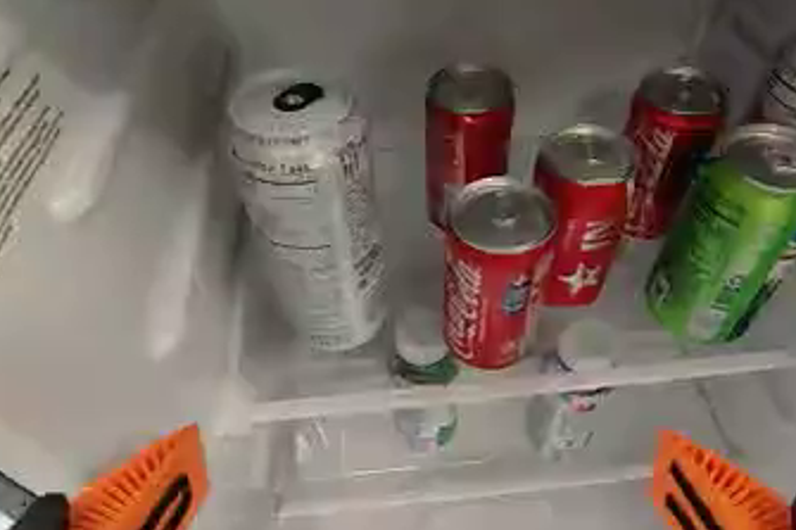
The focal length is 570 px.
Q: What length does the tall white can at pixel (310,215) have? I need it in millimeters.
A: It's 157 mm long.
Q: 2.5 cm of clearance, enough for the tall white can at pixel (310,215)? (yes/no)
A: no
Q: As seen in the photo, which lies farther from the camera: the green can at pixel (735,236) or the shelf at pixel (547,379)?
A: I think the shelf.
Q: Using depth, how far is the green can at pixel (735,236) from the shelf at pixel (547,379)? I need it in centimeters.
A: 12.7 cm or so.
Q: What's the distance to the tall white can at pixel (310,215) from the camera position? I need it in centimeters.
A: The camera is 26.6 cm from the tall white can at pixel (310,215).
